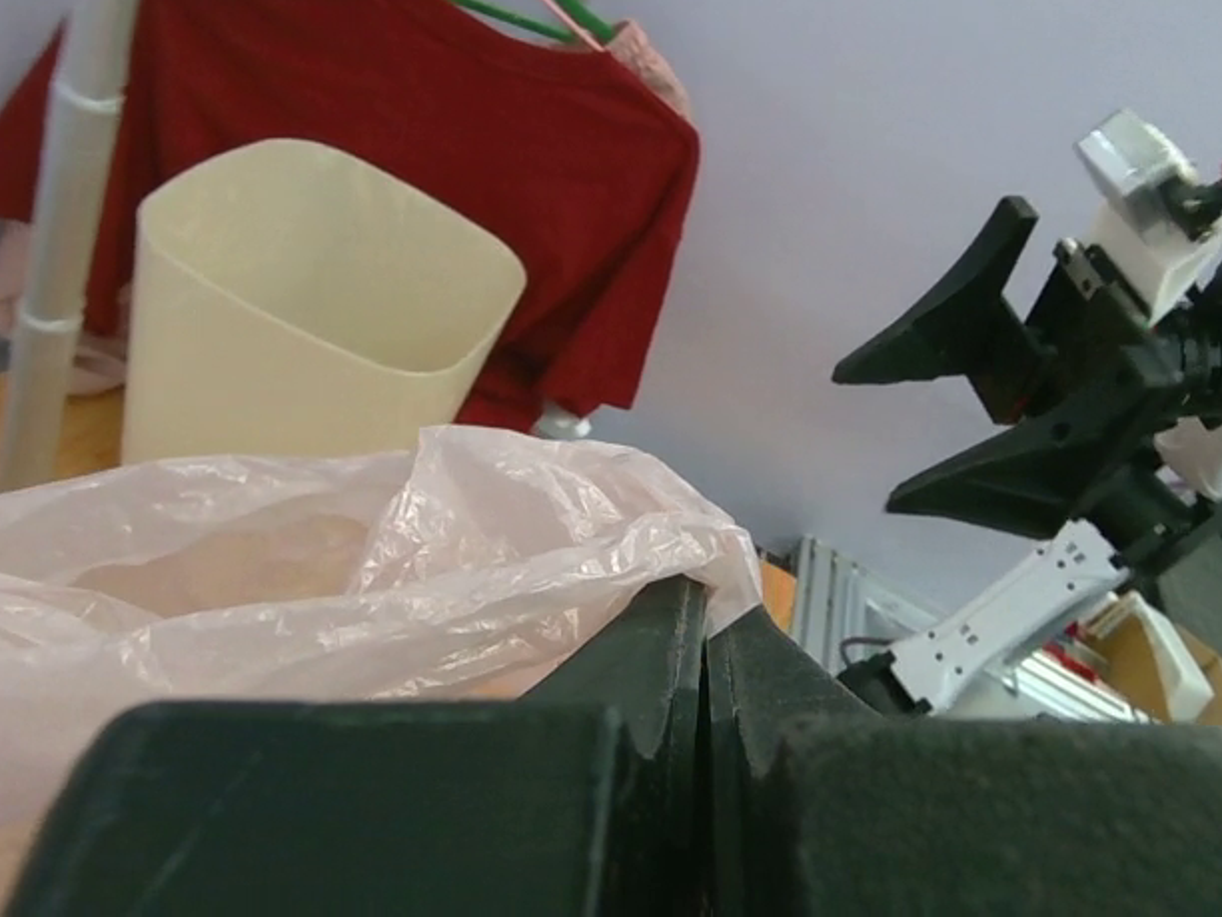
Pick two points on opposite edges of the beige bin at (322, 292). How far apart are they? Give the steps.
Real size ≈ 23.5 cm
Opposite edges: (134, 300), (516, 300)
Size in the image = 516 - 134 = 382 px
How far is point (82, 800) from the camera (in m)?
0.032
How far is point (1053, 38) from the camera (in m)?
0.711
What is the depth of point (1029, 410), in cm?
42.1
